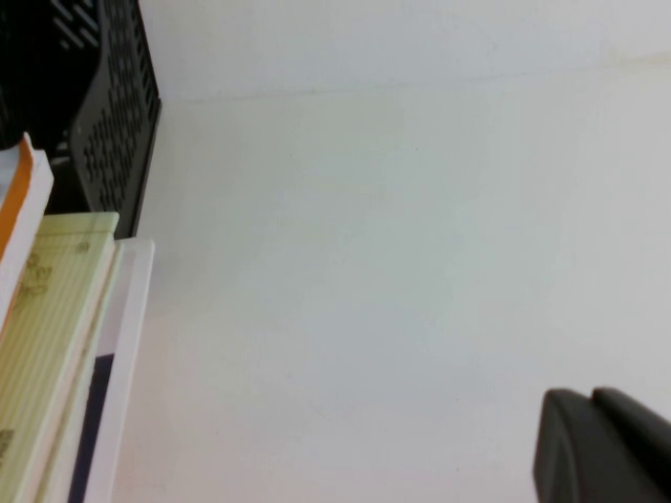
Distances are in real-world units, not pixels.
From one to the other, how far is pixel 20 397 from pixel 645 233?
351 millimetres

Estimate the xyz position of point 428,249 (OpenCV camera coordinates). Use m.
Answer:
(0.058, -0.009, 0.387)

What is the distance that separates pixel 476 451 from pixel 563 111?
33.4 cm

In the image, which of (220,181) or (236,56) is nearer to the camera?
(220,181)

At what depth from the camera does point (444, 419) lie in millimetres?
294

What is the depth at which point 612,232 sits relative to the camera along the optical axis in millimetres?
394

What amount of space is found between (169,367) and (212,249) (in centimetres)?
9.5

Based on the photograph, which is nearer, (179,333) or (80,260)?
(80,260)

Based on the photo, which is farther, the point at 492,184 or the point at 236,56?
the point at 236,56

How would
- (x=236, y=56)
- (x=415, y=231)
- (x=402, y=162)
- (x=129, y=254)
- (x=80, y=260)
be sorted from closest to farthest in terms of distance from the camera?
(x=80, y=260)
(x=129, y=254)
(x=415, y=231)
(x=402, y=162)
(x=236, y=56)

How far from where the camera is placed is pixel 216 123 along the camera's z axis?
521mm

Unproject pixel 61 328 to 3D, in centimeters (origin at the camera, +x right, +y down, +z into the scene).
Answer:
(-9.9, 2.3, 23.3)

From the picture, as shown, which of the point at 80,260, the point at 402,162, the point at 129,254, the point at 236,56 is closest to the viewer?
the point at 80,260

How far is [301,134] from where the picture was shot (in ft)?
1.646

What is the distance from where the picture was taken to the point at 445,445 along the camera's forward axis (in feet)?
0.929

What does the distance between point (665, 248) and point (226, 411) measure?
10.69 inches

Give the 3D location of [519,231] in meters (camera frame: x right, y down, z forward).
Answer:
(0.116, -0.021, 0.398)

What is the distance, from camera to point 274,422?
29.5cm

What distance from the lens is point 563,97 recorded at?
1.743ft

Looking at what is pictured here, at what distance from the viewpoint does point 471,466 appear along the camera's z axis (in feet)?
0.902

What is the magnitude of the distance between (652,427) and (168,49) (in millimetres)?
503

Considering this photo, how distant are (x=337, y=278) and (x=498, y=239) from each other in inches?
4.11

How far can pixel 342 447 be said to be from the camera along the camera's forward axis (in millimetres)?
284
